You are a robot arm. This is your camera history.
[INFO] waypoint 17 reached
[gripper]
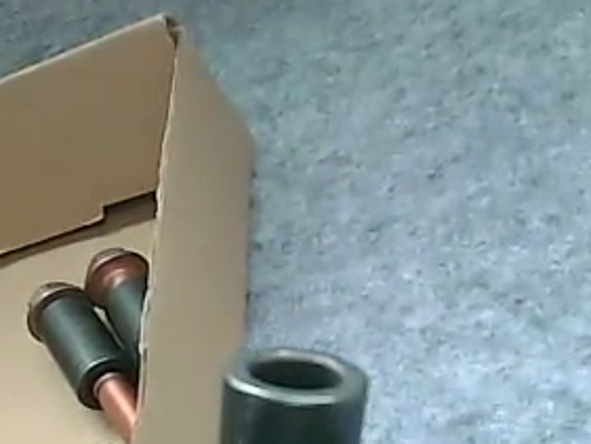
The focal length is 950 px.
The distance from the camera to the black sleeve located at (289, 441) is 11cm.
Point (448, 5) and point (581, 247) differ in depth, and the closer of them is point (581, 247).
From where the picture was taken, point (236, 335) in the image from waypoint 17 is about 26cm away.
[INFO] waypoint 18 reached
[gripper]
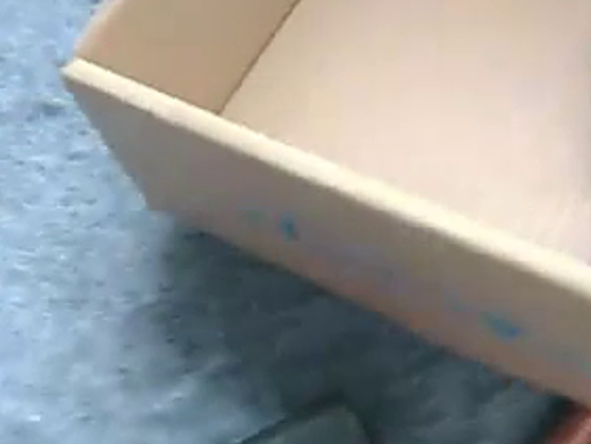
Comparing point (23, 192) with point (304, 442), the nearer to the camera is point (304, 442).
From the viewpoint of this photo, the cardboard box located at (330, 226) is 17cm away.
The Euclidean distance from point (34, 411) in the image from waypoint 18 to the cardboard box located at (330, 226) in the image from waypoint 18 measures 9cm.
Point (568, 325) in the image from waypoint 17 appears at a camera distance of 23cm.
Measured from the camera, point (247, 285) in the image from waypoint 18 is 22cm away.
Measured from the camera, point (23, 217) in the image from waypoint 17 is 33cm away.
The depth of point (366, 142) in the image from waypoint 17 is 30cm.
